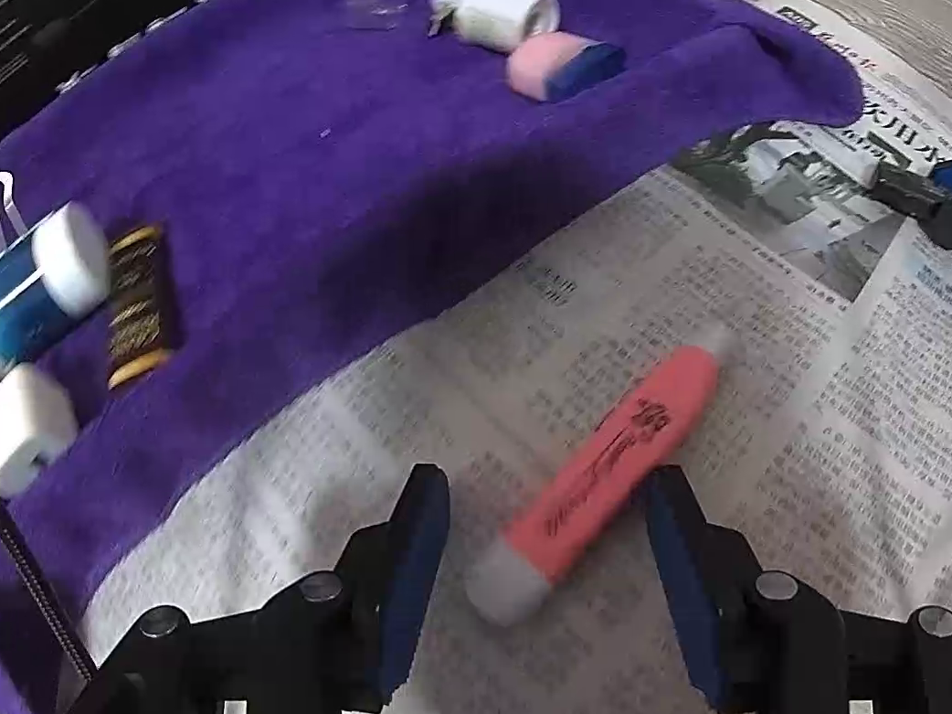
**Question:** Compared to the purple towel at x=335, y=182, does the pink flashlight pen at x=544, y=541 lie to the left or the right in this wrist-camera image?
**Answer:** Right

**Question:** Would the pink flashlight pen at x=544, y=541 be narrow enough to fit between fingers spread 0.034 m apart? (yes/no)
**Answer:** Yes

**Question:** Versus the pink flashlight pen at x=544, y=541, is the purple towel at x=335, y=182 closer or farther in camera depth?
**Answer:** Farther

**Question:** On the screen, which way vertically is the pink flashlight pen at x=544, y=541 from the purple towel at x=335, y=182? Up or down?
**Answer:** Down

